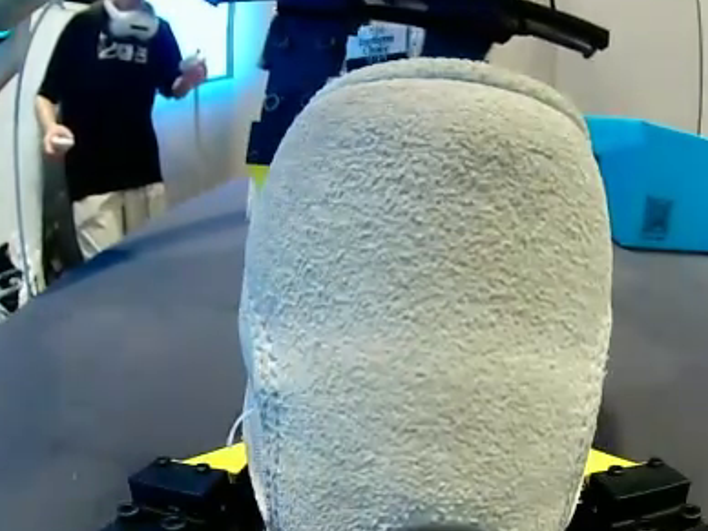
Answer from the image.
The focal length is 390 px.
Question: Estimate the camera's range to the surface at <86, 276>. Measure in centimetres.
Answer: 35.7 centimetres.

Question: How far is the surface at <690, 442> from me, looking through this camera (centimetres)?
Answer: 10.5 centimetres.

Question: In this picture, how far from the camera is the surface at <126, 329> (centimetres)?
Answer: 24.0 centimetres.

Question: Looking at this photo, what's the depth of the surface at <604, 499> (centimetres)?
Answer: 5.5 centimetres.

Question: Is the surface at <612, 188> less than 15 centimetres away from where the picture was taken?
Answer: Nope.

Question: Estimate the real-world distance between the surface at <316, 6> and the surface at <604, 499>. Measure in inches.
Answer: 6.2 inches.

